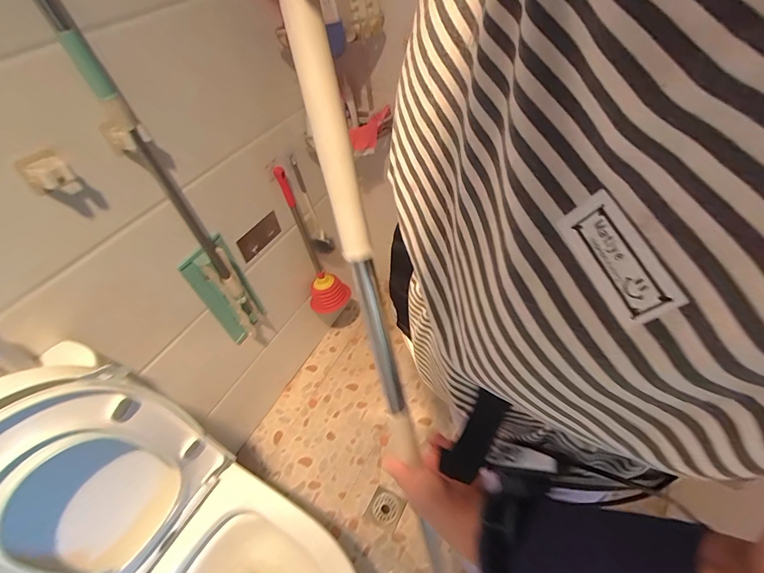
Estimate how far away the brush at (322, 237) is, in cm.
123.3
